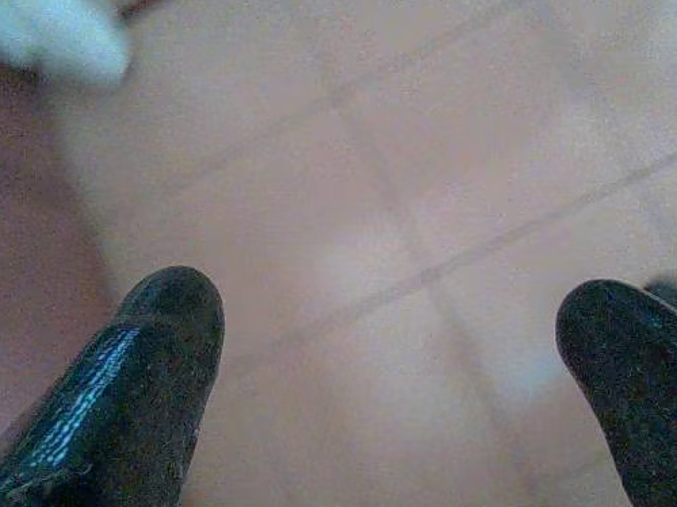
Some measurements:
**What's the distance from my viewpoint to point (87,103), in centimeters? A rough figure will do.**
Its depth is about 88 centimeters.

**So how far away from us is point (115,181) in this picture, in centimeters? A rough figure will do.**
Point (115,181) sits about 87 centimeters away.

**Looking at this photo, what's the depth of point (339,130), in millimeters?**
Estimated at 773 millimeters.

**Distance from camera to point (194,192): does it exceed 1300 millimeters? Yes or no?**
No

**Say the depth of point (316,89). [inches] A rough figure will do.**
Roughly 31 inches from the viewpoint.

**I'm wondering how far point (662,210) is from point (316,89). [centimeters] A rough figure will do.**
Roughly 49 centimeters.

